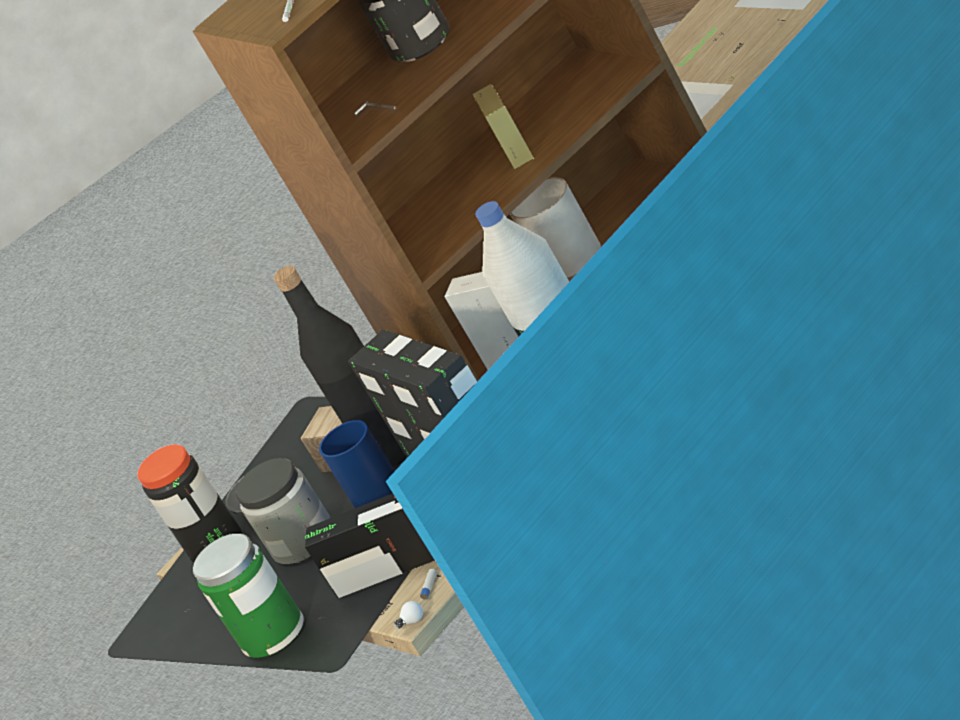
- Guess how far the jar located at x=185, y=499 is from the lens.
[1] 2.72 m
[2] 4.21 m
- [2] 4.21 m
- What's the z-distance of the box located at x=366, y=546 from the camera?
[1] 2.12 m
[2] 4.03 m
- [2] 4.03 m
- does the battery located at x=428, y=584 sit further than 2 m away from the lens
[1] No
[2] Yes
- [2] Yes
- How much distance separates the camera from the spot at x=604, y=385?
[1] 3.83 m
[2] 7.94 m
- [1] 3.83 m
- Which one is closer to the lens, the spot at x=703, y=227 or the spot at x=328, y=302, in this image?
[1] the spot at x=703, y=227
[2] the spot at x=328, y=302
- [1] the spot at x=703, y=227
